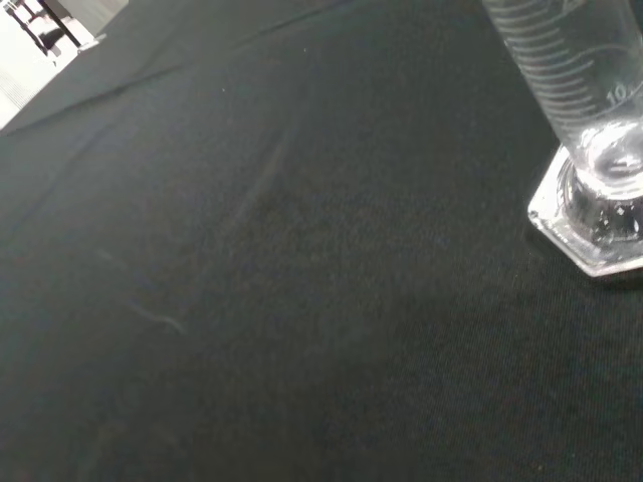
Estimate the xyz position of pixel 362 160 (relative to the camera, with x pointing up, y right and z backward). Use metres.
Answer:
(0.037, 0.017, -0.273)

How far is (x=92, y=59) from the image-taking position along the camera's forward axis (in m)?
0.702

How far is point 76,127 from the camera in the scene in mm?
542

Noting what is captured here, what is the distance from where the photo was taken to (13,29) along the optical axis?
9.823 feet

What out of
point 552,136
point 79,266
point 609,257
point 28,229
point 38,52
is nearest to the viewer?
point 609,257

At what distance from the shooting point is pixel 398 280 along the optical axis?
0.211m

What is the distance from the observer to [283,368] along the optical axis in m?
0.210

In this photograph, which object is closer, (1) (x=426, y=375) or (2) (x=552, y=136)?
(1) (x=426, y=375)

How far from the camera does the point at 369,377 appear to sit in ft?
0.618

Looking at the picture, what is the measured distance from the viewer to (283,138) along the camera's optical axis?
328 millimetres

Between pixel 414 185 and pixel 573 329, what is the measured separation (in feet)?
0.311

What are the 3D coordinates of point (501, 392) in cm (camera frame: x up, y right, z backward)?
(-4.0, 4.7, -16.3)

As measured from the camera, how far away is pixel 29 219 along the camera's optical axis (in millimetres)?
439

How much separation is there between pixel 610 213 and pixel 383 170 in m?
0.103

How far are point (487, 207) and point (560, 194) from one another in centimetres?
2.6

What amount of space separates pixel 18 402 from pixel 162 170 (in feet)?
0.521

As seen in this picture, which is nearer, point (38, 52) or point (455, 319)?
point (455, 319)

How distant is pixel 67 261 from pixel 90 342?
0.091m

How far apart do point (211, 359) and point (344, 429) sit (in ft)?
0.235

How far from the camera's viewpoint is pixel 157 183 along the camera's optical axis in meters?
0.371

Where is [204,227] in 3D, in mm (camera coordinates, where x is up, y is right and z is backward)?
(7, -59, -304)

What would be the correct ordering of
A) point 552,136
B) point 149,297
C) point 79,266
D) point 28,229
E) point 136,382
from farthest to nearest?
point 28,229 → point 79,266 → point 149,297 → point 136,382 → point 552,136
